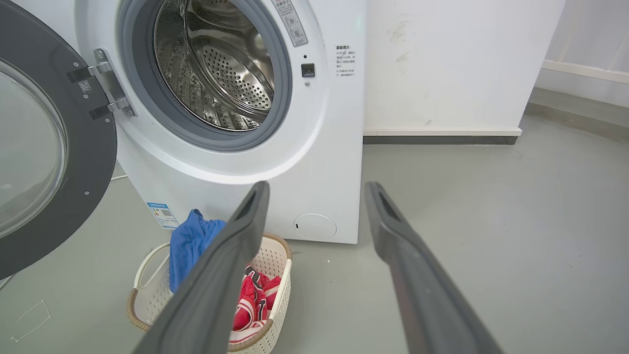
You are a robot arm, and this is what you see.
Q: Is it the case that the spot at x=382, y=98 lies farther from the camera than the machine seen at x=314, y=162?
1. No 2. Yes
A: 2.
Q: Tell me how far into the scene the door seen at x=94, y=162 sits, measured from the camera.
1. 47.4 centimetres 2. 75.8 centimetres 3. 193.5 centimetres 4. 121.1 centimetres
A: 1.
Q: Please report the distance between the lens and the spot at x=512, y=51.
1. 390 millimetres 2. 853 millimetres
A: 2.
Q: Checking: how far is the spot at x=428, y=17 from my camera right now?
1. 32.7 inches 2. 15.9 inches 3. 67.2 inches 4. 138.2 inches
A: 1.
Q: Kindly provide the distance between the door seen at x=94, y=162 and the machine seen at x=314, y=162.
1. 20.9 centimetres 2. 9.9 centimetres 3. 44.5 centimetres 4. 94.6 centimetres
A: 3.
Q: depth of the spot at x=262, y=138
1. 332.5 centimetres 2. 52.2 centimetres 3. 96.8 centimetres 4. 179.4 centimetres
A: 2.
